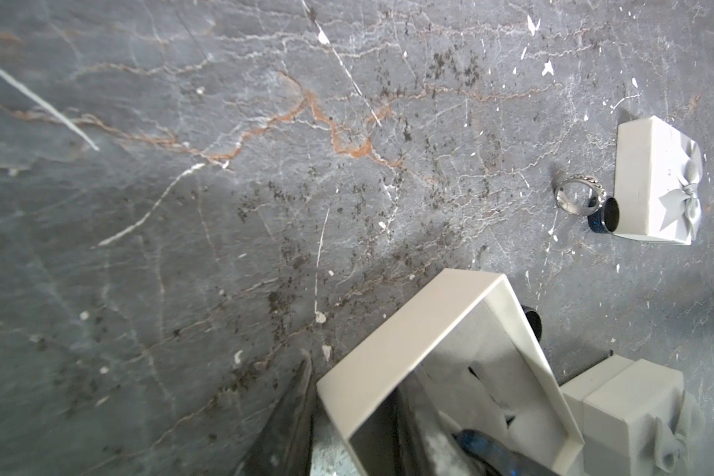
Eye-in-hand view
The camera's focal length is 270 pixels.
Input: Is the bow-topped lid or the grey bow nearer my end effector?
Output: the grey bow
